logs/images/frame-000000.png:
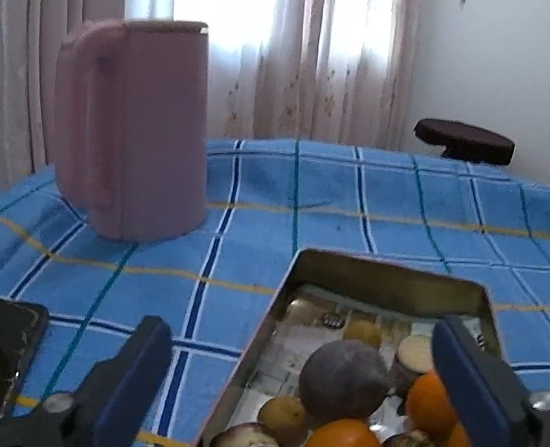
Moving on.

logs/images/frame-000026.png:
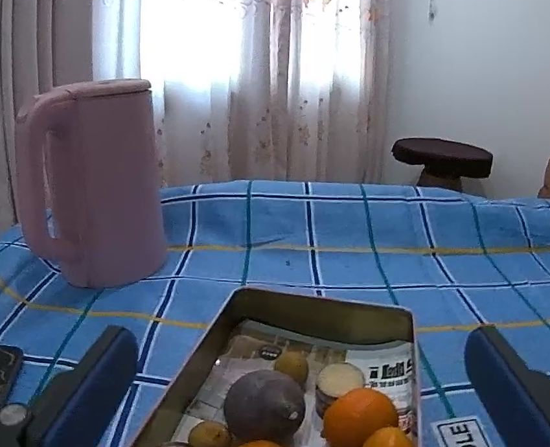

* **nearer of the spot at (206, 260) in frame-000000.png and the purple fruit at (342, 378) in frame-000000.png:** The purple fruit at (342, 378) in frame-000000.png.
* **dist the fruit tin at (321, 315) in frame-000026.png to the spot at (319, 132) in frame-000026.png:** 1.73 m.
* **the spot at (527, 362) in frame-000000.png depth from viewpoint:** 0.25 m.
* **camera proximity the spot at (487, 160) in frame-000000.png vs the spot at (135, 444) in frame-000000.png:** The spot at (135, 444) in frame-000000.png.
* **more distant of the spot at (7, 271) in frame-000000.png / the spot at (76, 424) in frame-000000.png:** The spot at (7, 271) in frame-000000.png.
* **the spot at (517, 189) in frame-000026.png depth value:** 2.26 m.
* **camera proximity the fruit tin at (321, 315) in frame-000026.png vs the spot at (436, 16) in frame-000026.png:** The fruit tin at (321, 315) in frame-000026.png.
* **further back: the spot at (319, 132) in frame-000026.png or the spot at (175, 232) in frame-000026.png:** The spot at (319, 132) in frame-000026.png.
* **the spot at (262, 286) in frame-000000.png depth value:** 0.33 m.
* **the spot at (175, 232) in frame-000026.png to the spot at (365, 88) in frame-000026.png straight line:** 2.05 m.
